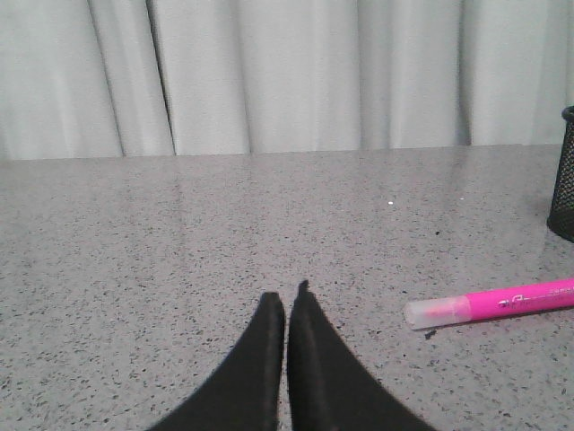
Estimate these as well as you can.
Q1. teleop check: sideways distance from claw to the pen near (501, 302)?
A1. Best guess: 128 millimetres to the right.

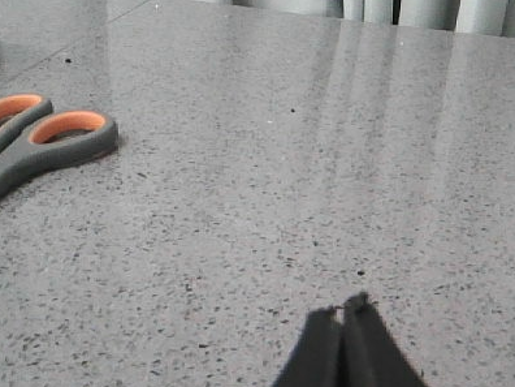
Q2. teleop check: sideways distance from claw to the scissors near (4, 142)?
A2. Best guess: 163 millimetres to the left.

